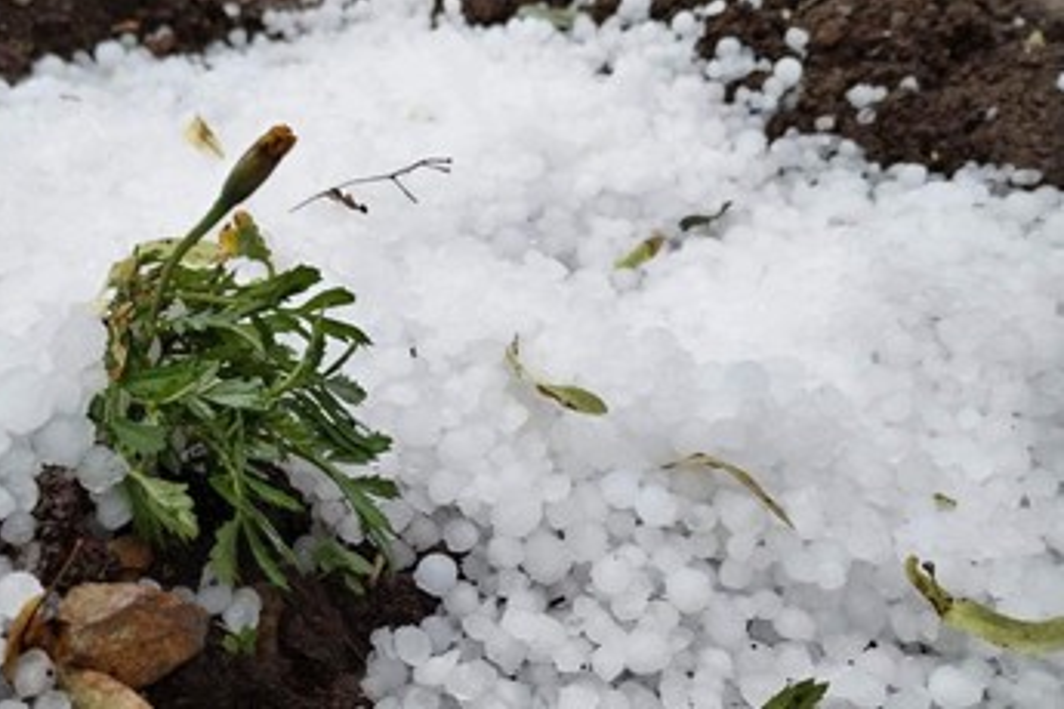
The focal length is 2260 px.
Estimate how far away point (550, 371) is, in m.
0.73
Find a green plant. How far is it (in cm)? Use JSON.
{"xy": [232, 386], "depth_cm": 63.0}
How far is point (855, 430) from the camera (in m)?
0.73
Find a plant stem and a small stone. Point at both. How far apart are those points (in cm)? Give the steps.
Plant stem: pixel (226, 201), depth ≈ 60.9 cm
Small stone: pixel (127, 633), depth ≈ 62.8 cm
Difference across the image ≈ 12.3 cm
Depth difference = 62.8 - 60.9 = 1.9 cm
Straight-line distance = sqrt(difference across the image^2 + depth difference^2) = sqrt(12.3^2 + 1.9^2) = 12.4 cm
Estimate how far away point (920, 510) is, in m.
0.71
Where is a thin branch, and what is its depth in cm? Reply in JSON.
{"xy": [387, 177], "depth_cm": 72.5}
